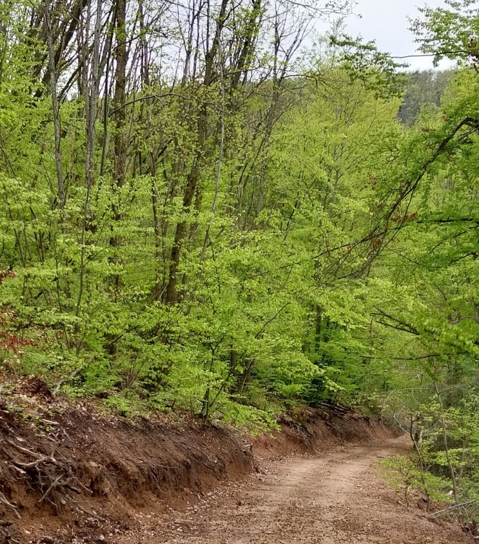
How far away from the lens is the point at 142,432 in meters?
13.2

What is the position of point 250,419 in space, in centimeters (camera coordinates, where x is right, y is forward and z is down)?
(25, 1582, 331)

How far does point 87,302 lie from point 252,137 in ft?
38.5

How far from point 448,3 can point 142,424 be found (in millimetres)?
8700

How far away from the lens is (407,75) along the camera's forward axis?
919cm

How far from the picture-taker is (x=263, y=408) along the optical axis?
21701mm

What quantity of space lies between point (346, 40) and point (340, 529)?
773 centimetres

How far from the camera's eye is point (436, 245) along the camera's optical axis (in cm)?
1078

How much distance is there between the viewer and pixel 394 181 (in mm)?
10401

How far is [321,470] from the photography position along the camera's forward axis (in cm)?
2153

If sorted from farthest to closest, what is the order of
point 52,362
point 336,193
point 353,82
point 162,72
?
point 336,193
point 162,72
point 52,362
point 353,82

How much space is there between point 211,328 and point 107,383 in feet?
7.75

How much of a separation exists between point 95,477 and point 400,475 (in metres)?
11.0

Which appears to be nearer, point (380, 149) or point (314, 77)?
point (380, 149)

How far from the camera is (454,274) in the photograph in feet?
35.6

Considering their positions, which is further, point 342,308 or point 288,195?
point 288,195

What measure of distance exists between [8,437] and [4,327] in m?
2.05

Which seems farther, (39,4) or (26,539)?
(39,4)

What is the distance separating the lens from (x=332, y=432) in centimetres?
3001

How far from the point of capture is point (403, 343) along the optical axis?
16.2 metres

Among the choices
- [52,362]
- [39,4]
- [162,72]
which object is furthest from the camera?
[162,72]

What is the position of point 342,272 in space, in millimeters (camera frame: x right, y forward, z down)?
(2343, 16275, 29)

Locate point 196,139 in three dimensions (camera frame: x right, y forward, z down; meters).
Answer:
(-0.97, 16.76, -3.01)
